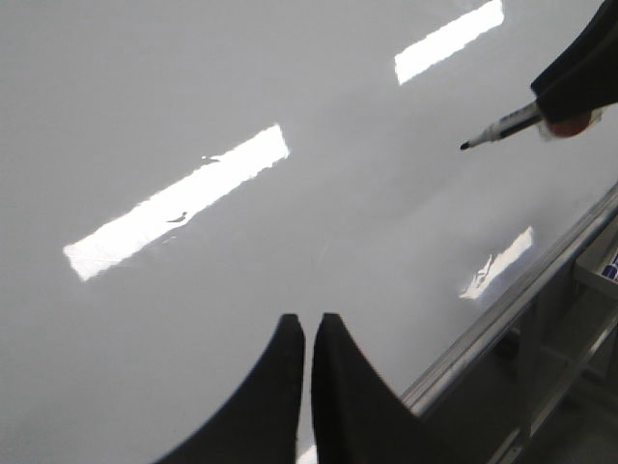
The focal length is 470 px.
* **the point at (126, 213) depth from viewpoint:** 37.4 cm
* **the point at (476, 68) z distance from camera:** 55.2 cm
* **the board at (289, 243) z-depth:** 40.0 cm
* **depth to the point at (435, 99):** 51.5 cm
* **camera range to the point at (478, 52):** 56.3 cm
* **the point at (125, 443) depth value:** 31.2 cm
